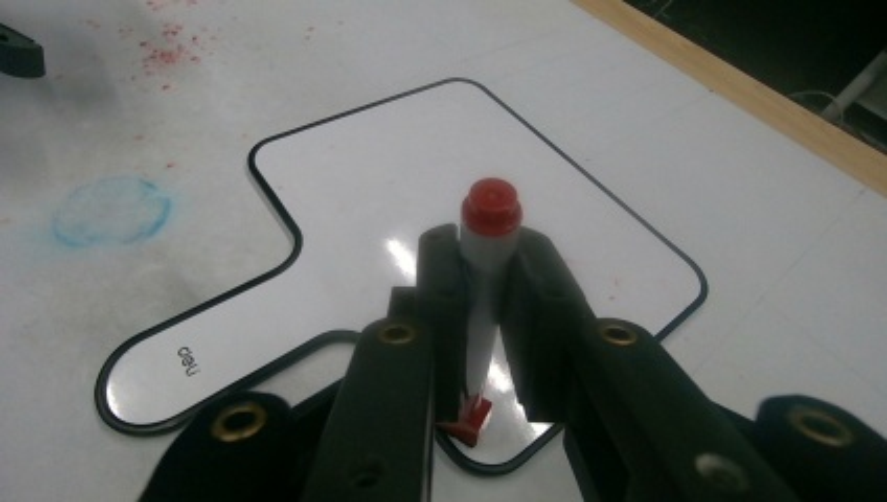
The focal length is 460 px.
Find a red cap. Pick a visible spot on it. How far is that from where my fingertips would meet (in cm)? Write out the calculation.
Where the fingertips would meet: at (478, 277), depth ≈ 11.2 cm
Red cap: at (490, 206), depth ≈ 8.5 cm
Forward = object depth - fingertip depth = 8.5 - 11.2 = -2.7 cm
Right of the fingertips ≈ 0.0 cm
Down from the fingertips ≈ -1.5 cm
Straight-line distance = sqrt(forward^2 + right^2 + down^2) = sqrt((-2.7)^2 + 0.0^2 + (-1.5)^2) = 3.1 cm
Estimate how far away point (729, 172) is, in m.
0.291
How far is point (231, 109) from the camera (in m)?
0.265
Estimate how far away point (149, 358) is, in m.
0.171
